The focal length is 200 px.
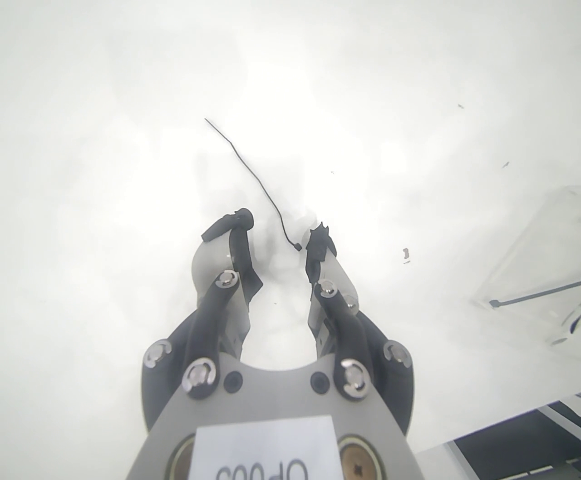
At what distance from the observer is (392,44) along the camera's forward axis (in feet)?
0.343

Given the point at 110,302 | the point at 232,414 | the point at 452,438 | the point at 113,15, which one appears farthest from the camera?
the point at 452,438

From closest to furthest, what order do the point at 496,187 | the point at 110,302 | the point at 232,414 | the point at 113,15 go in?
the point at 232,414, the point at 113,15, the point at 496,187, the point at 110,302

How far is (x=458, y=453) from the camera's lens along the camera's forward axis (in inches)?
16.49

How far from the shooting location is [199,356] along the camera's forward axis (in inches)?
2.49

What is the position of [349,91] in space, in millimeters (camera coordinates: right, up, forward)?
(39, 80, 111)

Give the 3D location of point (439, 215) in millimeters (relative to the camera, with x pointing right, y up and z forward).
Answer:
(104, 15, 132)

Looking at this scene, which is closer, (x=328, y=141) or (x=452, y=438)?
(x=328, y=141)

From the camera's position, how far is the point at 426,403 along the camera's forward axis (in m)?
0.184

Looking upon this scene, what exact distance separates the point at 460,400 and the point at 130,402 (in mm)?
299

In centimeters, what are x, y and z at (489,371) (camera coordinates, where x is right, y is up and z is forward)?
(17.9, -11.3, 17.2)

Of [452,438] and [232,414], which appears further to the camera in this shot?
[452,438]

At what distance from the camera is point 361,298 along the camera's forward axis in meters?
0.151

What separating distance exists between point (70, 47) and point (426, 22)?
0.600ft

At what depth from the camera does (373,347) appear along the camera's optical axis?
75 millimetres

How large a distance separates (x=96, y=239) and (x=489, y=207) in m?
0.260

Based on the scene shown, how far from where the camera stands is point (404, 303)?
0.152 m

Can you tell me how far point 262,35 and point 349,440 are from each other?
163mm

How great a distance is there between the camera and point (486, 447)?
0.456 m

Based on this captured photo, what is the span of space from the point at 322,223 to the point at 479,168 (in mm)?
99

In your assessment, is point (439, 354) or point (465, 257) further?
point (439, 354)

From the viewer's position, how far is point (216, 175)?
124mm

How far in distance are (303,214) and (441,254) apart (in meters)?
0.100
